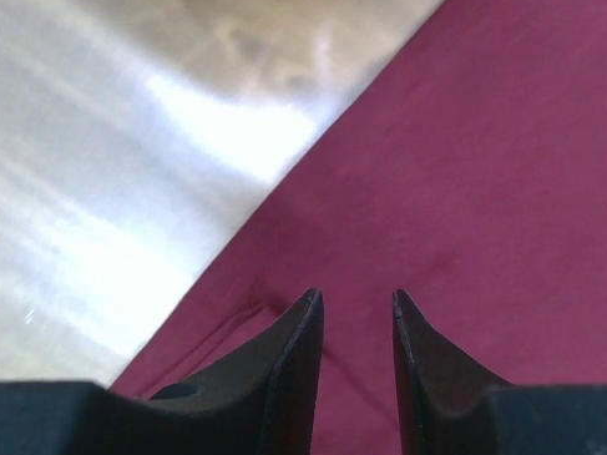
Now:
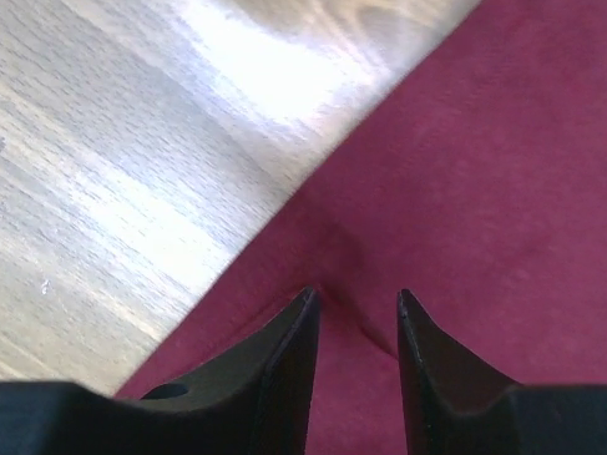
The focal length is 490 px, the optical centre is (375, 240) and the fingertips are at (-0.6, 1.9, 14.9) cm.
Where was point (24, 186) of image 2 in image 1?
[11, 233]
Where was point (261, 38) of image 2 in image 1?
[210, 103]
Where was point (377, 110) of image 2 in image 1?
[307, 157]
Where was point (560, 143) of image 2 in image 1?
[458, 176]
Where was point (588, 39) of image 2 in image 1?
[473, 93]
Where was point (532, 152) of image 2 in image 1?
[436, 183]
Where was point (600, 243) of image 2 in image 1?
[498, 256]
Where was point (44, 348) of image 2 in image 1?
[28, 371]
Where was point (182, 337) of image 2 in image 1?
[150, 355]
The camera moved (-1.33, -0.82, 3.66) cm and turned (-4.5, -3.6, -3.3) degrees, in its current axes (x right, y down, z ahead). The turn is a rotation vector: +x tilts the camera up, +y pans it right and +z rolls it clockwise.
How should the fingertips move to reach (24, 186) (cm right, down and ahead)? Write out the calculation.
In image 1: (11, 233)
Lens distortion: small
Without the rotation = (11, 233) rotated by (4.5, 3.6, 3.3) degrees = (57, 176)
Shift in x = 57 − 24 = 33 px
Pixels from centre = 57 − 375 = -318 px
Depth = (focal length × move right − pixels from centre × move ahead) / shift = (490 × (-1.33) − (-318) × 3.66) / 33 = (-651.7 − (-1163.88)) / 33 = 512.18 / 33 = 15.5 cm
Right of the camera ≈ -11.3 cm
Down from the camera ≈ -1.7 cm
Offset = (right, down, depth) − fingertips = (-11.3, -1.7, 15.5) − (-0.6, 1.9, 14.9) = (-10.7, -3.6, 0.6) cm
Between the fingers? no
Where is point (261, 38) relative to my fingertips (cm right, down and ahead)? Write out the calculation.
In image 1: (210, 103)
Lens distortion: small
Without the rotation = (210, 103) rotated by (4.5, 3.6, 3.3) degrees = (249, 55)
Shift in y = 55 − 38 = 17 px
Pixels from centre = 55 − 240 = -185 px
Depth = (focal length × move down − pixels from centre × move ahead) / shift = (490 × (-0.82) − (-185) × 3.66) / 17 = (-401.8 − (-677.1)) / 17 = 275.3 / 17 = 16.2 cm
Right of the camera = (x − centre x) × depth / focal length = (261 − 375) × 16.2 / 490 = -3.8 cm
Down from the camera = (y − centre y) × depth / focal length = (38 − 240) × 16.2 / 490 = -6.7 cm
Offset = (right, down, depth) − fingertips = (-3.8, -6.7, 16.2) − (-0.6, 1.9, 14.9) = (-3.2, -8.6, 1.3) cm
Between the fingers? no
